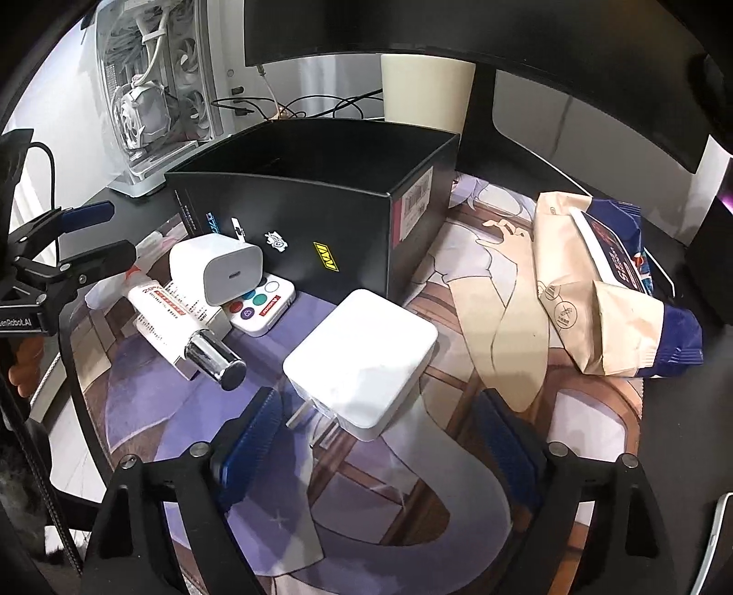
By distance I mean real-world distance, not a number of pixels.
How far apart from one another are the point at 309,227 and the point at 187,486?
110 millimetres

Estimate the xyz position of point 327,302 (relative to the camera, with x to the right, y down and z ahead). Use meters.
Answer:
(-0.029, -0.009, 0.156)

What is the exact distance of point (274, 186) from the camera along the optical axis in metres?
0.11

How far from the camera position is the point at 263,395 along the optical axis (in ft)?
0.32

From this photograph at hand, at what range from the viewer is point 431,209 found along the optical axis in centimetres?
15.1

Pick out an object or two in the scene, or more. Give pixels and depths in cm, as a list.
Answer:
- printed mat [412,504]: 9.4 cm
- flat white adapter [362,362]: 10.8 cm
- black box [293,215]: 11.7 cm

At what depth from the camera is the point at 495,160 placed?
314 mm

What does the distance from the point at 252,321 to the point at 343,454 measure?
3.28 inches

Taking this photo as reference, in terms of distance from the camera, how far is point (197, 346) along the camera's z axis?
0.10 metres

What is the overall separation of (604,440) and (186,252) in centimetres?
24.5

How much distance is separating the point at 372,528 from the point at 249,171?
0.872 ft

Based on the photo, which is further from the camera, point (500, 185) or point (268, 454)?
point (500, 185)

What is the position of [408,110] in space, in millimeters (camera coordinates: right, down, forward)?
(25, -175, 188)

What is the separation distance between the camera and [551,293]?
143 millimetres

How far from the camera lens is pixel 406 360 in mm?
109

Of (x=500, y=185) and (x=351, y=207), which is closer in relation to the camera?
(x=351, y=207)

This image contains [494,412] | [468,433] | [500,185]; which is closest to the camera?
[494,412]

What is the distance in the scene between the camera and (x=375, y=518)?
90 mm
